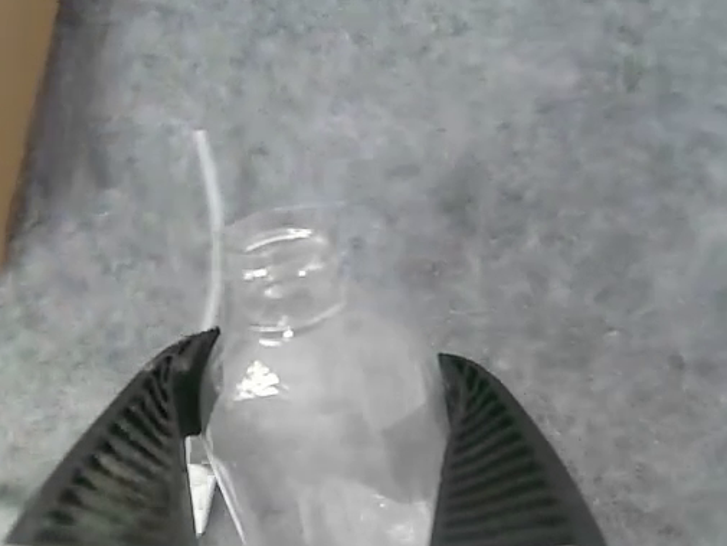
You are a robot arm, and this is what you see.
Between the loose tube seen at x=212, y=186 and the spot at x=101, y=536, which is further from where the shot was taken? The loose tube seen at x=212, y=186.
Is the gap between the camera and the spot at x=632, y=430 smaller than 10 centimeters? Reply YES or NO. NO.
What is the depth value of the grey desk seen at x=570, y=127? 24.0 centimeters.
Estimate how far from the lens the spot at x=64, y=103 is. 23.4 centimeters.
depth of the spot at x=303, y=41 24.0 centimeters.
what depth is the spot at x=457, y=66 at 24.1 centimeters.
